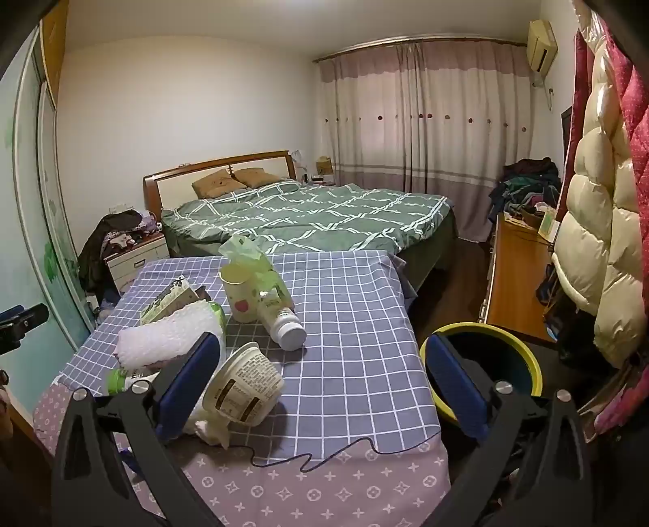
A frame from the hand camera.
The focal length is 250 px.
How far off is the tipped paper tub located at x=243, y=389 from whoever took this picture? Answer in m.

0.197

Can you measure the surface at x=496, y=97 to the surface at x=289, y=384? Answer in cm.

316.8

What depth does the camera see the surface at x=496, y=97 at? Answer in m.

1.757

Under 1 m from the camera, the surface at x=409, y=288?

Yep.

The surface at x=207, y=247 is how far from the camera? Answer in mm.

1410

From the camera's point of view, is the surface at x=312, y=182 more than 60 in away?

Yep.

